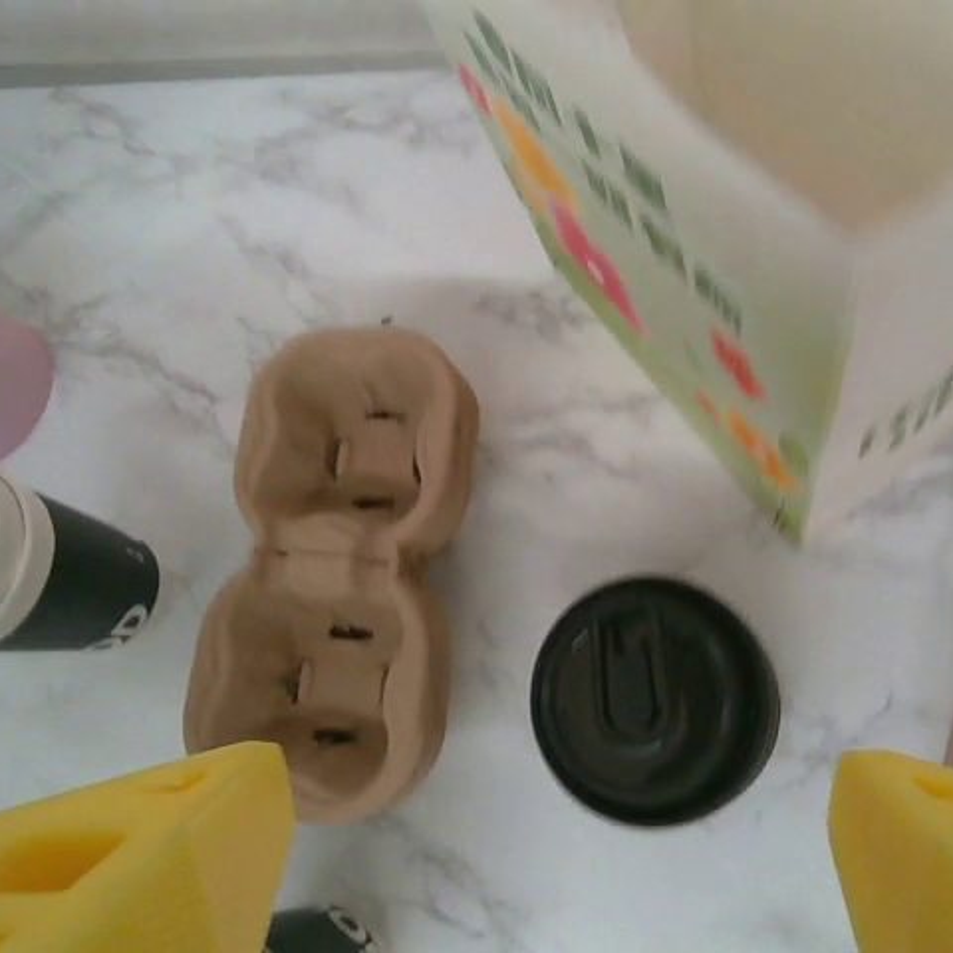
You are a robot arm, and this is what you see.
**If this photo were mirrored by mistake, on which side of the black lid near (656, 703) would the dark cup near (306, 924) appear, right or left?**
right

**Told to pick the object farther left in the photo, which should the robot choose: the black lid or the dark cup?**
the dark cup

**Going from the bottom of the image toward the top, which do you get to later: the black lid or the dark cup?**
the black lid

